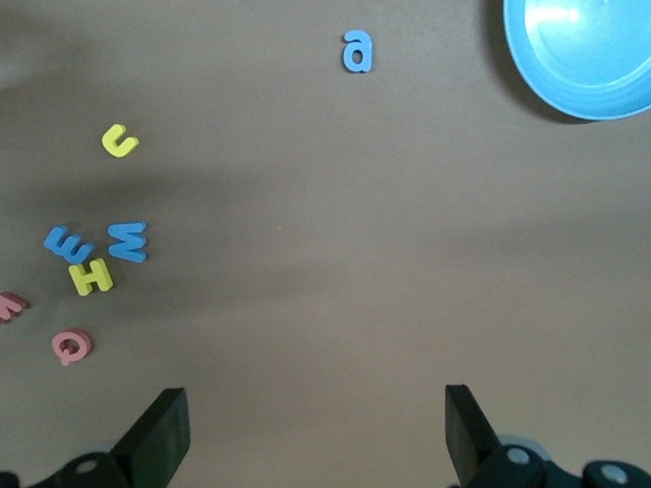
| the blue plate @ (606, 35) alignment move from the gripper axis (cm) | 24.0 to the right, 20.7 up |
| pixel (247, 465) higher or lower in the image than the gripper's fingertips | lower |
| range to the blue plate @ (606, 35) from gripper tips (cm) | 39.6 |
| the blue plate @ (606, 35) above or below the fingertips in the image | above |
